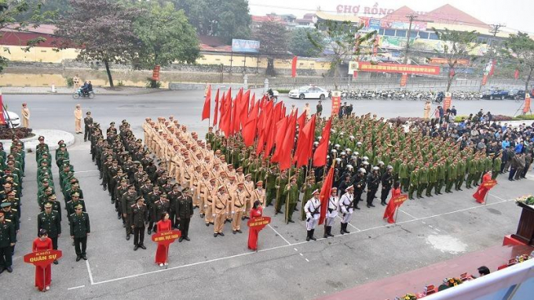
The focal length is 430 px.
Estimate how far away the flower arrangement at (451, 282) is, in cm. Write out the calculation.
Edges: (443, 284), (462, 280)
Actual size ≈ 24.4 cm
Size in pixels = sqrt((462 - 443)^2 + (284 - 280)^2) = 19 px
Distance = focal length * actual size / size in pixels = 430 * 24.4 / 19 = 552.2 cm
